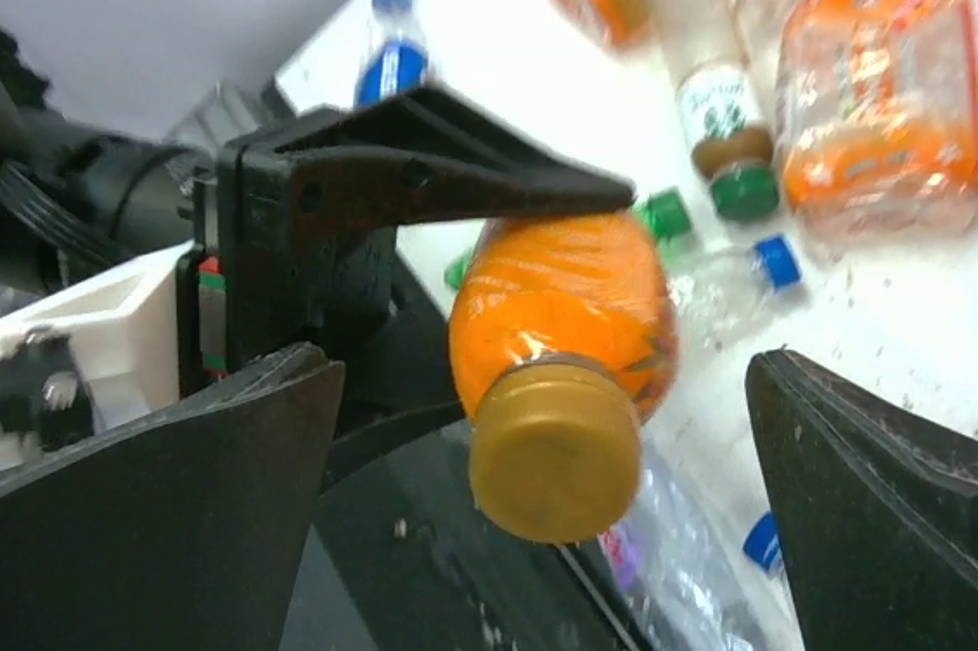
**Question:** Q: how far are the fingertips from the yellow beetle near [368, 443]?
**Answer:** I can't tell, because I don't see any yellow beetle.

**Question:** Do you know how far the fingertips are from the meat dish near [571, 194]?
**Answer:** I can't spot any meat dish.

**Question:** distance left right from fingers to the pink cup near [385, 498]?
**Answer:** I'd need a view that shows the pink cup, and this one doesn't.

